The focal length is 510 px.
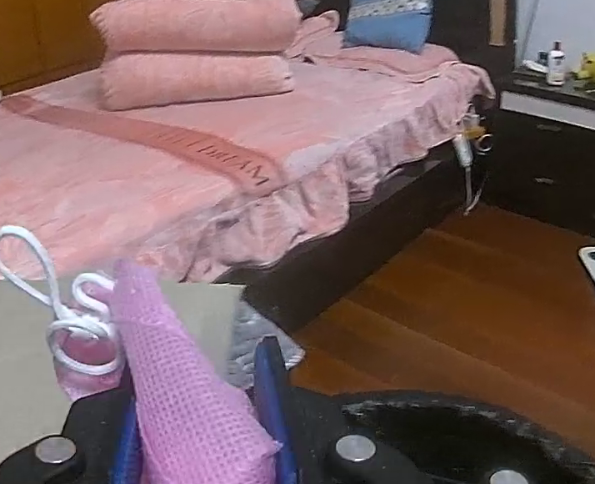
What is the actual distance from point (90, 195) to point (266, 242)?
1.198 feet

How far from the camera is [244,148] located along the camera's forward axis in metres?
1.133

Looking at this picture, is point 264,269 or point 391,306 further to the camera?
point 391,306

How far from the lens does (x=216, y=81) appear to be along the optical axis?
1.423 metres

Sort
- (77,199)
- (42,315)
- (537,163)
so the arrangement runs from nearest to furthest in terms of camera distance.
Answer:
(42,315), (77,199), (537,163)

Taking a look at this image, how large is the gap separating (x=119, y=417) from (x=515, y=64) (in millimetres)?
2093

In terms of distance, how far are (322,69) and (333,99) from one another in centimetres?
38.9

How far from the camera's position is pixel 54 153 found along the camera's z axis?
115.2 cm

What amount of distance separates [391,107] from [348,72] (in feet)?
1.237

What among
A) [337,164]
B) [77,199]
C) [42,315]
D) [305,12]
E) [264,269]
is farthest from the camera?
[305,12]

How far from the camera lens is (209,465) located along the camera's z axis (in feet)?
0.279

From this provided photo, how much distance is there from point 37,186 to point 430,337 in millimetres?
969

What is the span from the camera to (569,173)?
5.069ft

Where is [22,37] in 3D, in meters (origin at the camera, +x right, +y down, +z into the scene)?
(-1.784, -1.372, 2.849)

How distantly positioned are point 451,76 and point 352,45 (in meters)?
0.485

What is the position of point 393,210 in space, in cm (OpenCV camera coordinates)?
(26.9, -8.4, 140.8)

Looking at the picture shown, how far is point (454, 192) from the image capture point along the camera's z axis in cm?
169.3

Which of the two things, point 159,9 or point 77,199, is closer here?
point 77,199

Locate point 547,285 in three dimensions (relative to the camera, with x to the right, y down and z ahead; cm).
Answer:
(73.7, 13.0, 137.3)

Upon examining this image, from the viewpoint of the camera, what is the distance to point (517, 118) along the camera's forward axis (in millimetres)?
1606

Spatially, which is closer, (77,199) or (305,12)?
(77,199)

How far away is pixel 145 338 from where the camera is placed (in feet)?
0.373

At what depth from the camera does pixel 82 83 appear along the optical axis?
6.575 feet
